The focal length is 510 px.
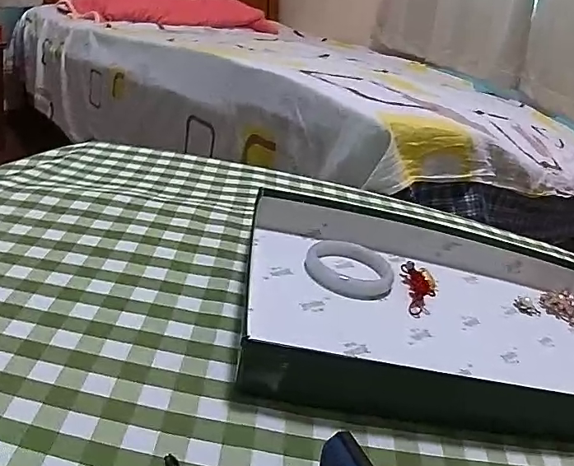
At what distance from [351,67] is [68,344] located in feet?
3.872

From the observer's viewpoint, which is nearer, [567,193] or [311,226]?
[311,226]

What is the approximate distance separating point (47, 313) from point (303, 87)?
22.50 inches

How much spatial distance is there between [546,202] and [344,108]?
638 millimetres

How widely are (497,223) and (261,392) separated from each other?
825mm

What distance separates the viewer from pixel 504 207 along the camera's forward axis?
920mm

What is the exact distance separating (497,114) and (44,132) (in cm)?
183.0

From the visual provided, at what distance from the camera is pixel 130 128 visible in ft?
3.814

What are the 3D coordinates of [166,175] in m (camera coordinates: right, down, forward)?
(-0.131, -0.065, 0.551)

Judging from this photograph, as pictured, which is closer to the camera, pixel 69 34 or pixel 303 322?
pixel 303 322

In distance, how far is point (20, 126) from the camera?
210.9 cm

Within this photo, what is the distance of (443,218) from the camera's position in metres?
0.613

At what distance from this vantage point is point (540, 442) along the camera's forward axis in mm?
258

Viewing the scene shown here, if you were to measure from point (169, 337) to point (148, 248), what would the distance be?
0.103 metres

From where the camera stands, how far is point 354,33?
2.488 metres

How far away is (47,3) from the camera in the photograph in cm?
202.4

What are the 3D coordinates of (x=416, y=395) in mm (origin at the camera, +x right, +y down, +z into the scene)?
(68, 78, 241)

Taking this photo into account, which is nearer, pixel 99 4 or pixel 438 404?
pixel 438 404

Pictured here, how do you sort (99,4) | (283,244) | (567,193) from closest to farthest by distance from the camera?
(283,244) < (567,193) < (99,4)

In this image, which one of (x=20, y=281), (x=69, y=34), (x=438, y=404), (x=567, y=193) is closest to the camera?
(x=438, y=404)

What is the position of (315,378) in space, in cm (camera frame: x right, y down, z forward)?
(1.5, 6.8, 23.7)

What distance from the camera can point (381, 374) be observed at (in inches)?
9.24

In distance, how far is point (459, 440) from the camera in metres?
0.247
